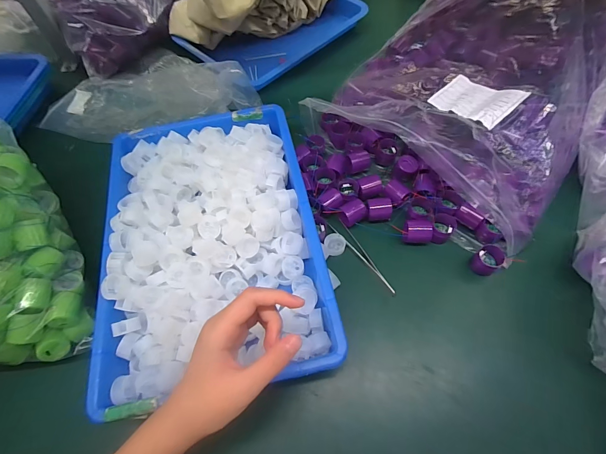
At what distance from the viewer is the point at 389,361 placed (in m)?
0.356

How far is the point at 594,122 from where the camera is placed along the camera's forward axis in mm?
428

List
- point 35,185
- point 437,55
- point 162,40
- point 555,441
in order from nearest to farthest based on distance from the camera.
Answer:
1. point 555,441
2. point 35,185
3. point 437,55
4. point 162,40

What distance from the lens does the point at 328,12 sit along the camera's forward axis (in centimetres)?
65.8

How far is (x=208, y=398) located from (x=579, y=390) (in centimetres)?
36.7

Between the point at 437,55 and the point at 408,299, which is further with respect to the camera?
the point at 437,55

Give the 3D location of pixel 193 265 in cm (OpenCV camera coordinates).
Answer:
(-12.8, 4.4, 37.7)

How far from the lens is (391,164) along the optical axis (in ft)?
1.582

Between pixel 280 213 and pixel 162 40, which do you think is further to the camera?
pixel 162 40

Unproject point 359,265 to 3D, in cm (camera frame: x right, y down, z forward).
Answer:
(7.2, 4.9, 41.6)

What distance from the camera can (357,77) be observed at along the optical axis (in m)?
0.527

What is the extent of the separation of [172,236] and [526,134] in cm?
44.7

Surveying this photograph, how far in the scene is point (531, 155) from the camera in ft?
1.273

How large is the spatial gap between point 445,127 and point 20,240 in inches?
18.80

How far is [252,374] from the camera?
9.58 inches

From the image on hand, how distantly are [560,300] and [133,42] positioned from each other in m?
0.790

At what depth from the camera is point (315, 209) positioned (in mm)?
432

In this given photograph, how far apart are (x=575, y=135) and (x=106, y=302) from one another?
1.980 ft

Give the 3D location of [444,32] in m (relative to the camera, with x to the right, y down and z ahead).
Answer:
(0.232, -0.320, 0.533)

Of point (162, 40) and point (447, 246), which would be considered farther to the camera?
point (162, 40)

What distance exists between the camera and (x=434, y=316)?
1.256 feet

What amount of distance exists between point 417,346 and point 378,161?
26.3 centimetres

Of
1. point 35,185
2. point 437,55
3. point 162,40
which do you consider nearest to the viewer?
point 35,185
